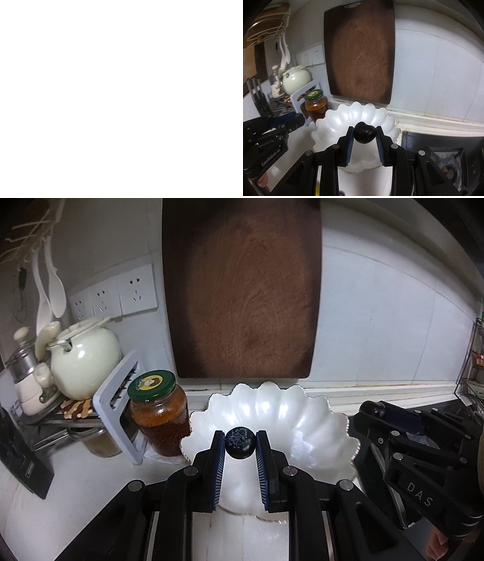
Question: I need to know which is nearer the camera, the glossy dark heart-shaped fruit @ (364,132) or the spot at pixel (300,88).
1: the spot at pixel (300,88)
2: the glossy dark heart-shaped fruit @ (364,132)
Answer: 2

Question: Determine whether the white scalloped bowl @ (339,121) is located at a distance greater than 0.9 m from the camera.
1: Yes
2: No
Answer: 2

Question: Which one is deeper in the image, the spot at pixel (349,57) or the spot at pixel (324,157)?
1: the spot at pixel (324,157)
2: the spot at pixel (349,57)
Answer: 2

